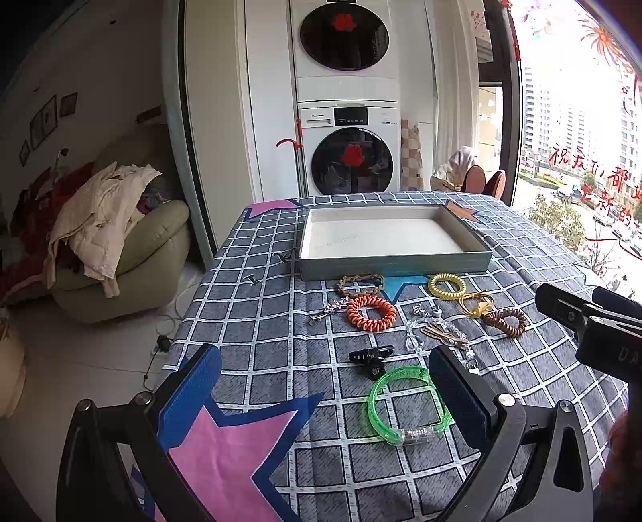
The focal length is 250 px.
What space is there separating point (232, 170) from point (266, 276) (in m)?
0.914

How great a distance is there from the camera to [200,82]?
76.1 cm

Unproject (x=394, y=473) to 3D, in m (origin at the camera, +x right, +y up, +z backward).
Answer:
(0.051, -0.144, -0.131)

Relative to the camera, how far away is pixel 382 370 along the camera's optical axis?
20.9 cm

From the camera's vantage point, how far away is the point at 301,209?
587 millimetres

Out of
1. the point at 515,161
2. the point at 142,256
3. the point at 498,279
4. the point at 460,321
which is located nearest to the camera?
the point at 460,321

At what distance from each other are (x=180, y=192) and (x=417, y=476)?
55.56 inches

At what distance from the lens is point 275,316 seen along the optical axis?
11.34 inches

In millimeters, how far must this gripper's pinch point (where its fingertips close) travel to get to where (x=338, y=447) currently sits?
100

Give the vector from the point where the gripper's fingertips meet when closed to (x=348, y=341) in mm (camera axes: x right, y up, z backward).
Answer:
(26, -34, -118)

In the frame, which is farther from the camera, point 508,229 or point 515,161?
point 515,161

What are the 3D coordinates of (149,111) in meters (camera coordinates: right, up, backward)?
(-1.182, 1.106, -1.085)

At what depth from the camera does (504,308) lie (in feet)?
0.791

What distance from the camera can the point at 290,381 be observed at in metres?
0.211

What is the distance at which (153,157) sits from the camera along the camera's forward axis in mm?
997

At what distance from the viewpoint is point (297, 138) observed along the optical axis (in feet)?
3.583

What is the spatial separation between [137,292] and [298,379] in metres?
1.061

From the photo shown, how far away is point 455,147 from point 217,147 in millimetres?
1262

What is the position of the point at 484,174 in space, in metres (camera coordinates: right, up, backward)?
(0.724, 0.451, -0.879)

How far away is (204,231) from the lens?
3.934ft

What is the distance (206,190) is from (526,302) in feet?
4.173

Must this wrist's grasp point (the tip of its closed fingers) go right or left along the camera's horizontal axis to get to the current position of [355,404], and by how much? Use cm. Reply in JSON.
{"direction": "right", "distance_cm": 2.7}

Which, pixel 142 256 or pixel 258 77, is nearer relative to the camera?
pixel 142 256

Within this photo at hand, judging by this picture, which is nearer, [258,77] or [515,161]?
[515,161]

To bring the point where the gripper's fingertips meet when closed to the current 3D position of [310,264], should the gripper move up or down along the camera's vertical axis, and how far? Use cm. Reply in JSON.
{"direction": "up", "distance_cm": 4.8}

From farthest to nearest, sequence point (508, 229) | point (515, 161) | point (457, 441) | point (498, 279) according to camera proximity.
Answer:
point (515, 161), point (508, 229), point (498, 279), point (457, 441)

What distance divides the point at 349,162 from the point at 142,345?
4.853 ft
